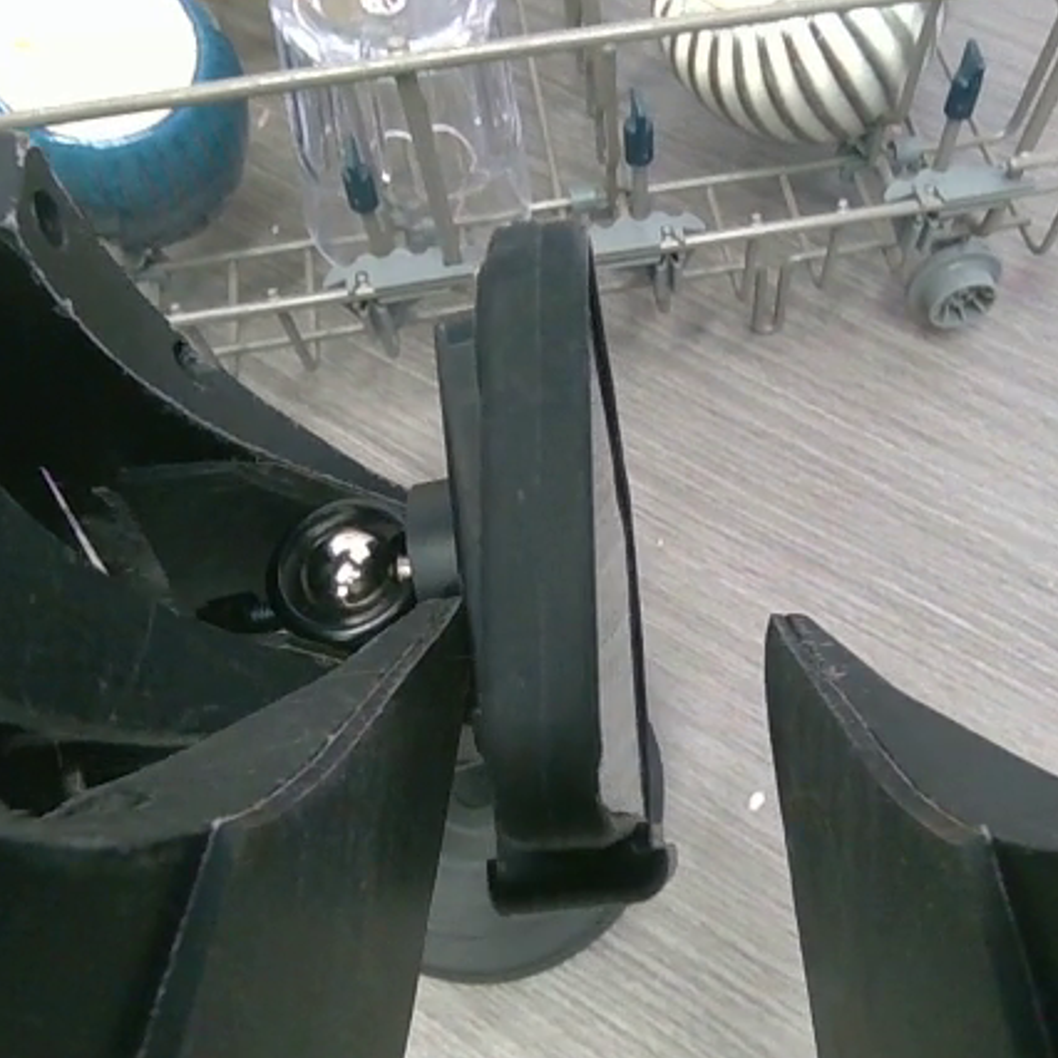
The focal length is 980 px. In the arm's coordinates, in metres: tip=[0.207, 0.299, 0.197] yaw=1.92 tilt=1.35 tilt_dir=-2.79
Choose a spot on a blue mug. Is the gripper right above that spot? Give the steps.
Blue mug: at (65, 26)
Where the gripper would land: (611, 640)
Offset right in the image ≈ -0.170 m
Offset up in the image ≈ 0.212 m
Image right, in the arm's axes = (cos(yaw), sin(yaw)) = (cos(1.92), sin(1.92)) = (-0.342, 0.940)
Image up, in the arm's axes = (-sin(yaw), cos(yaw)) = (-0.940, -0.342)
Move = offset right × image right + offset up × image up = -0.170 × (-0.342, 0.940) + 0.212 × (-0.940, -0.342) = (-0.141, -0.232) m
Target = tip + move = (0.207, 0.299) + (-0.141, -0.232) = (0.066, 0.067) m
Length of the move = √((-0.141)² + (-0.232)²) = 0.271 m
Lined up (within 0.02 m)? 0.271 ≥ 0.02, so no
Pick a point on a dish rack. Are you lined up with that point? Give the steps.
Dish rack: at (937, 187)
Where the gripper would land: (611, 640)
Offset right in the image ≈ 0.098 m
Offset up in the image ≈ 0.187 m
Image right, in the arm's axes = (cos(yaw), sin(yaw)) = (cos(1.92), sin(1.92)) = (-0.342, 0.940)
Image up, in the arm's axes = (-sin(yaw), cos(yaw)) = (-0.940, -0.342)
Move = offset right × image right + offset up × image up = 0.098 × (-0.342, 0.940) + 0.187 × (-0.940, -0.342) = (-0.209, 0.028) m
Target = tip + move = (0.207, 0.299) + (-0.209, 0.028) = (-0.002, 0.327) m
Length of the move = √((-0.209)² + 0.028²) = 0.211 m
Lined up (within 0.02 m)? 0.211 ≥ 0.02, so no
